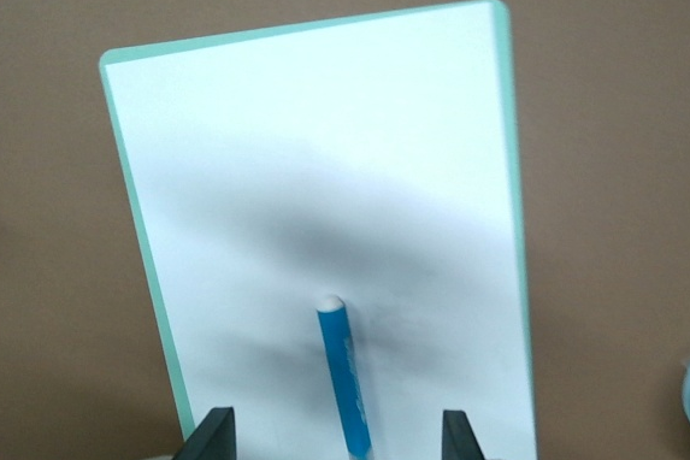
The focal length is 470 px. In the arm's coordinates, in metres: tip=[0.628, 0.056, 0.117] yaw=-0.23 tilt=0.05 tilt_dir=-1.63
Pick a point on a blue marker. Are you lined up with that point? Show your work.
Blue marker: pixel (334, 318)
Spot straight below the gripper: (350, 331)
Error right in the picture: about -0.009 m
Error up in the picture: about 0.009 m
Picture right, in the arm's axes = (cos(yaw), sin(yaw)) = (cos(-0.23), sin(-0.23)) = (0.974, -0.228)
Picture up, in the arm's axes = (-sin(yaw), cos(yaw)) = (0.228, 0.974)
Move = error right * picture right + error up * picture up = -0.009 * (0.974, -0.228) + 0.009 * (0.228, 0.974) = (-0.007, 0.011) m
New position = tip + move = (0.628, 0.056) + (-0.007, 0.011) = (0.621, 0.067) m
Distance to move = sqrt((-0.007)^2 + 0.011^2) = 0.013 m
Lined up (within 0.02 m)? 0.013 < 0.02, so yes
